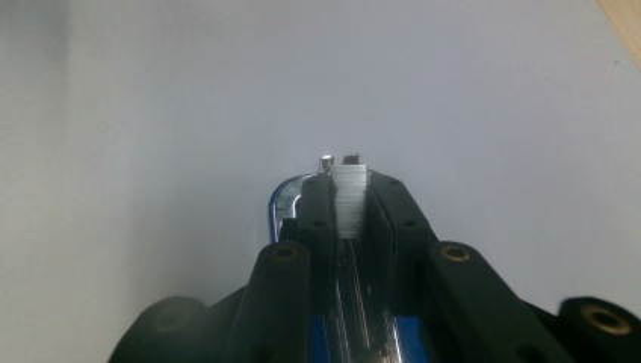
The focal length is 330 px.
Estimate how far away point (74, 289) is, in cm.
13.4
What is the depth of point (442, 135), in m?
0.167
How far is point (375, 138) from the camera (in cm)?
16.5
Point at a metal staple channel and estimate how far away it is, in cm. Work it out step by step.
Pixel: (348, 200)
Endpoints: (349, 165), (349, 238)
Apparent size = 238 - 165 = 73 px
Real size ≈ 2.1 cm
Depth = focal length · real size / apparent size = 330 · 2.1 / 73 = 9.5 cm
